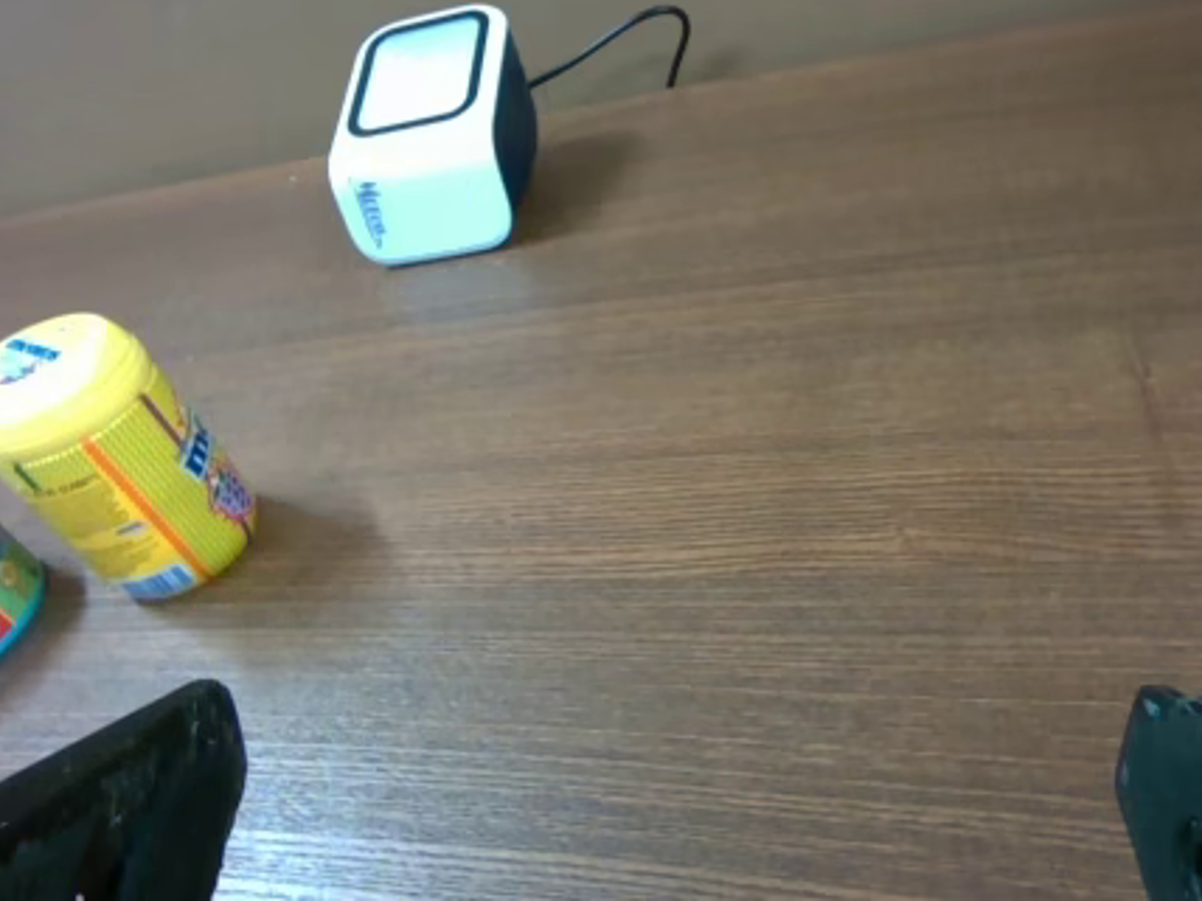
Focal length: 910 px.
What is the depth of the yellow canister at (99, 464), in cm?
28.3
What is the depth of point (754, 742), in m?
0.231
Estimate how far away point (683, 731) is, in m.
0.238
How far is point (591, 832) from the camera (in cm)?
22.3
